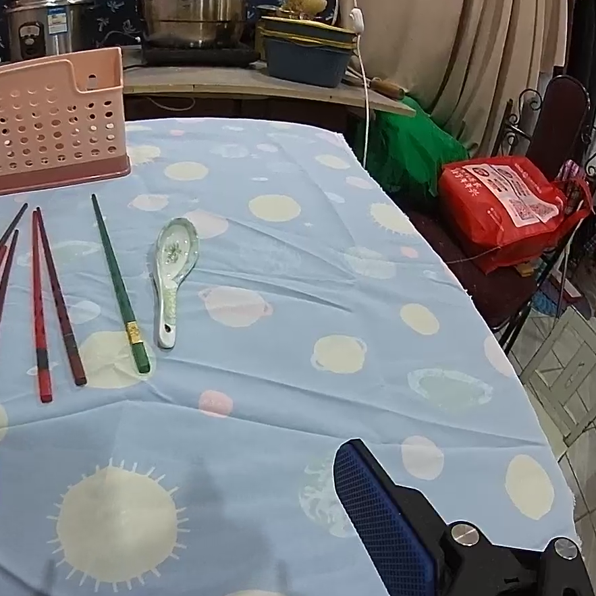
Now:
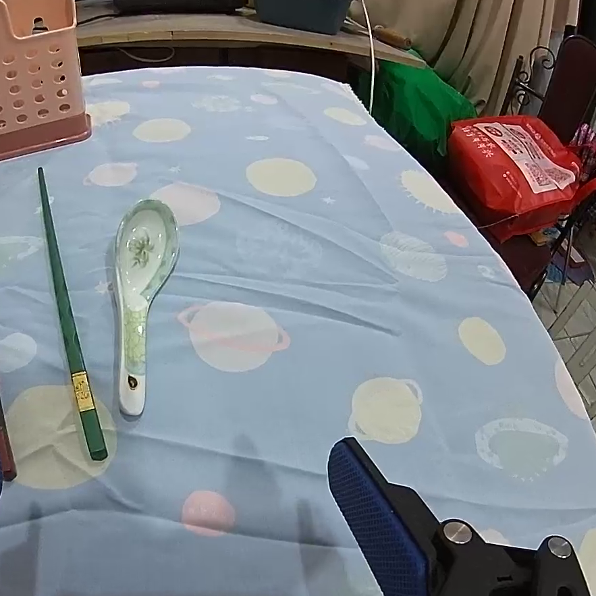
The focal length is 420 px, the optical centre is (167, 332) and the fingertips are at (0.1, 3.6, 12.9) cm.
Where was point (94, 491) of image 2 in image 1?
[142, 388]
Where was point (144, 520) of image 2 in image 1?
[173, 407]
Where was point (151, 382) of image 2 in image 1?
[180, 330]
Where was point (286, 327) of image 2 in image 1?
[271, 302]
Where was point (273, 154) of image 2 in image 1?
[271, 191]
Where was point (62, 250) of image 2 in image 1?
[115, 251]
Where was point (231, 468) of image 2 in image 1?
[232, 379]
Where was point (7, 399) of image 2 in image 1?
[80, 339]
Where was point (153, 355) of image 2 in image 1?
[180, 315]
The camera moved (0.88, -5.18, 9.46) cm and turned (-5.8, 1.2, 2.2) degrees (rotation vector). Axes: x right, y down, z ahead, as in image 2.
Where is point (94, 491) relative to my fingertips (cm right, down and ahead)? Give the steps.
In image 1: (142, 388)
Lens distortion: small
Without the rotation = (142, 388) rotated by (5.8, -1.2, -2.2) degrees = (135, 346)
Shift in y = 346 - 491 = -145 px
Pixels from centre = 346 - 332 = 14 px
Depth = (focal length * move down - pixels from centre * move ahead) / shift = (420 * (-5.18) - 14 * 9.46) / (-145) = (-2175.6 - 132.44) / (-145) = -2308.04 / (-145) = 15.9 cm
Right of the camera ~ -2.9 cm
Down from the camera ~ 6.4 cm
From the fingertips = (right, down, depth) - fingertips = (-2.9, 6.4, 15.9) - (0.1, 3.6, 12.9) = (-3.0, 2.8, 3.0) cm
Between the fingers? no
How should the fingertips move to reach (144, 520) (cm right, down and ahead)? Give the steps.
In image 1: (173, 407)
Lens distortion: too large to triangulate
Estimated depth ~ 14.6 cm
Right of the camera ~ -0.9 cm
Down from the camera ~ 7.0 cm
From the fingertips = (right, down, depth) - fingertips = (-0.9, 7.0, 14.6) - (0.1, 3.6, 12.9) = (-1.0, 3.4, 1.7) cm
Between the fingers? no
